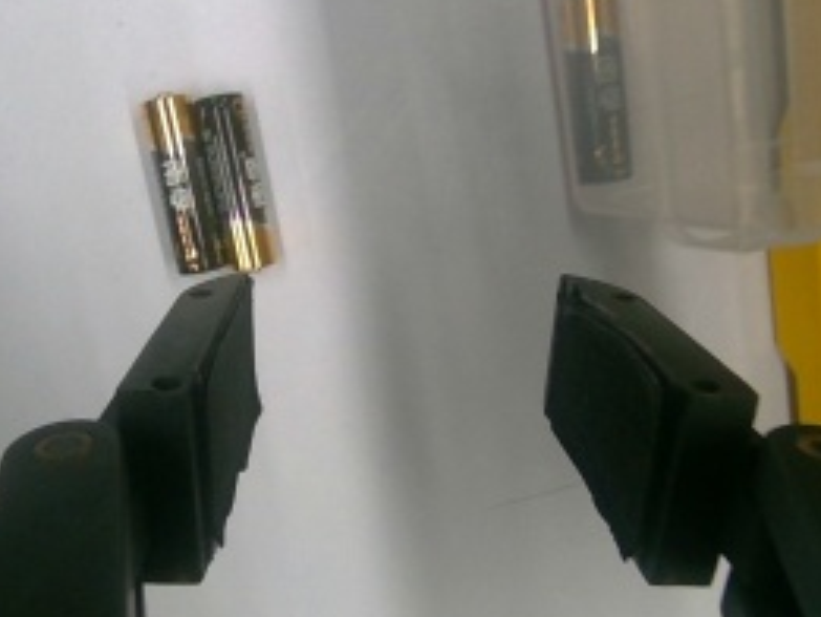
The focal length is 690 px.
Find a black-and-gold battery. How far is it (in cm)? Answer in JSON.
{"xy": [221, 111], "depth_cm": 18.6}
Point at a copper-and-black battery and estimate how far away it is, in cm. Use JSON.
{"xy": [602, 133], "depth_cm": 20.7}
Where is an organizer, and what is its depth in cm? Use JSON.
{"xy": [787, 67], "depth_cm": 20.9}
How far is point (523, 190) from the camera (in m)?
0.21
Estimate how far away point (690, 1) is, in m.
0.21
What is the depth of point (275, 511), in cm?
22.4
